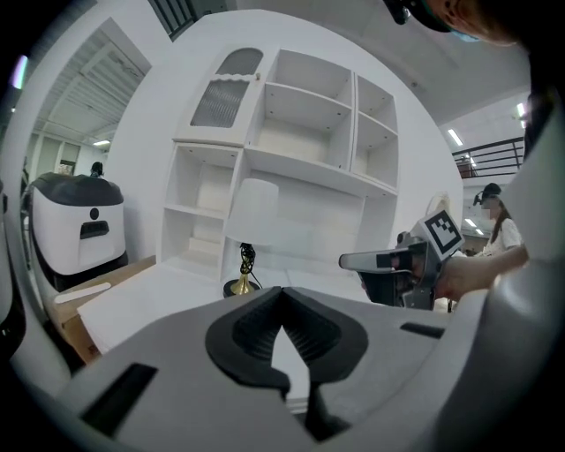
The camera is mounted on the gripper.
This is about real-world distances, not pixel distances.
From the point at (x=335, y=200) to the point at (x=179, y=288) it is 810 mm.
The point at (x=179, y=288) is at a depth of 349 mm.
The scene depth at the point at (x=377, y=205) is 619 mm.
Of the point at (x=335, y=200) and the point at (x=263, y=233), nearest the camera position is the point at (x=263, y=233).
